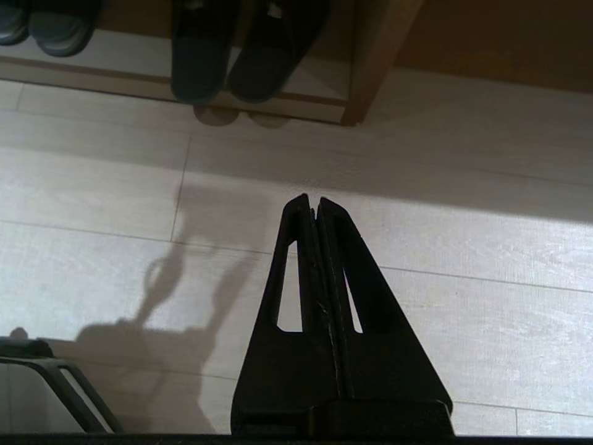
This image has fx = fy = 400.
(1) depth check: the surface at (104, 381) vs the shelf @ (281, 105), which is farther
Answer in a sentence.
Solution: That would be the shelf @ (281, 105).
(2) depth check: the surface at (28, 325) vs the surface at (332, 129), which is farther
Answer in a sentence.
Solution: That would be the surface at (332, 129).
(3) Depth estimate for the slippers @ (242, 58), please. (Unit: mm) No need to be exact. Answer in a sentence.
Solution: I'd estimate 645 millimeters.
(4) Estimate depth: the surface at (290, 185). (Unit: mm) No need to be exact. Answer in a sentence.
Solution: It's about 692 millimeters away.
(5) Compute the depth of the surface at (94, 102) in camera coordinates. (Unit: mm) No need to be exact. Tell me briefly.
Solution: Somewhere near 692 millimeters.
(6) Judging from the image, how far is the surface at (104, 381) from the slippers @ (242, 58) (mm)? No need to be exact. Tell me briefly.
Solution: Roughly 548 millimeters.
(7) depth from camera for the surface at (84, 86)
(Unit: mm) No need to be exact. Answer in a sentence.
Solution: It's roughly 678 millimeters from the lens.
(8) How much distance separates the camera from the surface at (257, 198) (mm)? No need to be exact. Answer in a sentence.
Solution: I'd estimate 680 millimeters.
